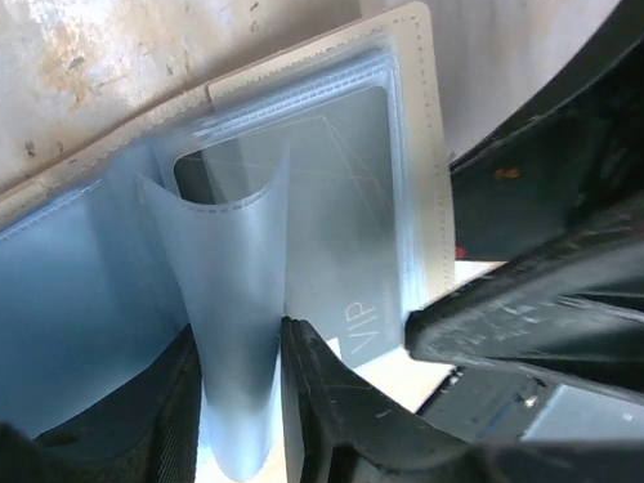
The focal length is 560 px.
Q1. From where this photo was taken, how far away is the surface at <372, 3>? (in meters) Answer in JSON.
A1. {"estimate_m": 0.161}

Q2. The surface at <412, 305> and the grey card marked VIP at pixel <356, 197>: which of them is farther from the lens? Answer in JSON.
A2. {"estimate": "surface at <412, 305>"}

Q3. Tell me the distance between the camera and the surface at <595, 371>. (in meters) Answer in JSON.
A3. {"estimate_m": 0.153}

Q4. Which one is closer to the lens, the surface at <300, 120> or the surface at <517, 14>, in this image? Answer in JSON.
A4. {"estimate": "surface at <300, 120>"}

